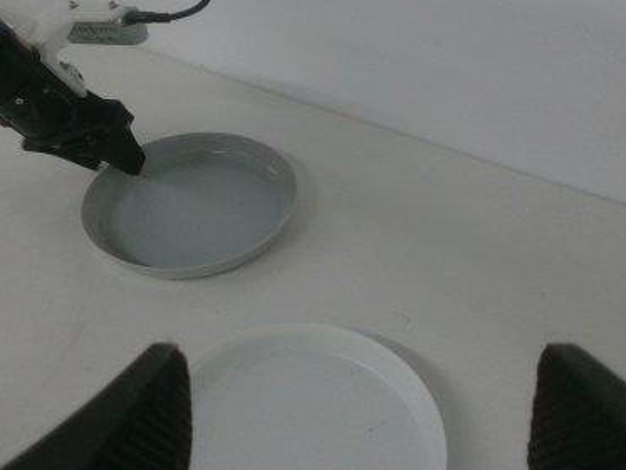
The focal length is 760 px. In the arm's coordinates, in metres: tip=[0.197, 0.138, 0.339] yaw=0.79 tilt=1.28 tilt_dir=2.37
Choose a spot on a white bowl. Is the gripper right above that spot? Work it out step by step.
White bowl: at (309, 410)
Going straight down, the gripper lands: below the picture
Offset right in the picture ≈ -0.033 m
Offset up in the picture ≈ 0.245 m
Picture right, in the arm's axes = (cos(yaw), sin(yaw)) = (cos(0.79), sin(0.79)) = (0.704, 0.710)
Picture up, in the arm's axes = (-sin(yaw), cos(yaw)) = (-0.710, 0.704)
Move = offset right × picture right + offset up × picture up = -0.033 × (0.704, 0.710) + 0.245 × (-0.710, 0.704) = (-0.197, 0.149) m
Goal = tip + move = (0.197, 0.138) + (-0.197, 0.149) = (0.000, 0.287) m
Length of the move = √((-0.197)² + 0.149²) = 0.247 m
Lined up (within 0.02 m)? 0.247 ≥ 0.02, so no
